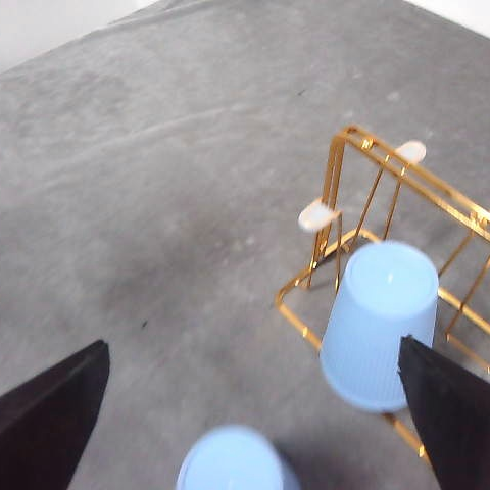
how much do we shift the wrist sideways to center the fingers on the cup at column 385, row 301
I need it in millimetres.
79mm to the right
